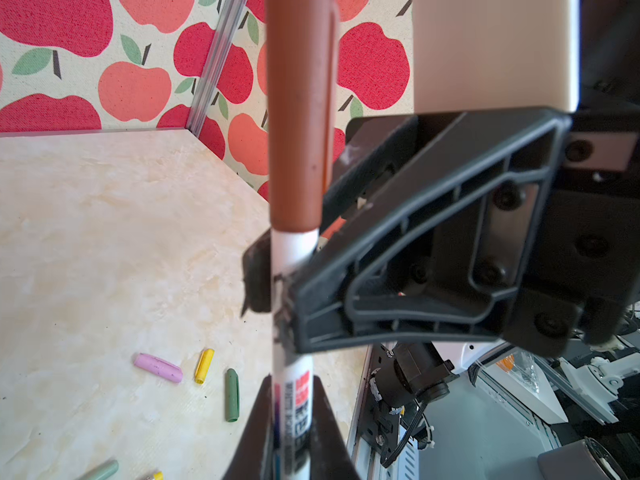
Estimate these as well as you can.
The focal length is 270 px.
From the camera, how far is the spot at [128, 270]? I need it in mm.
About 369 mm.
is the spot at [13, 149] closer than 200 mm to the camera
No.
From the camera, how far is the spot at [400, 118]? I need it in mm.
About 97 mm.
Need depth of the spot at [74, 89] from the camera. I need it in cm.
About 46.6 cm.
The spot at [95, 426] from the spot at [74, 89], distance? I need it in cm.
About 56.0 cm.
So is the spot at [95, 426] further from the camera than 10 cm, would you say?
Yes.
